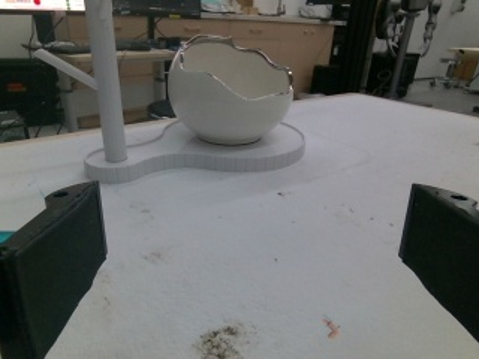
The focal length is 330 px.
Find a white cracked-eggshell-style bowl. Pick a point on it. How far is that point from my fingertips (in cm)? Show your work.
Where the fingertips would meet: at (247, 201), depth ~ 11.4 cm
White cracked-eggshell-style bowl: at (228, 109), depth ~ 30.7 cm
Forward = object depth - fingertip depth = 30.7 - 11.4 = 19.3 cm
Right of the fingertips ~ -0.2 cm
Down from the fingertips ~ -7.3 cm
Distance = sqrt(forward**2 + right**2 + down**2) = sqrt(19.3**2 + (-0.2)**2 + (-7.3)**2) = 20.6 cm
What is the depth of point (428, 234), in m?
0.08
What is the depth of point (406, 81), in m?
3.61
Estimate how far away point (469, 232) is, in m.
0.07
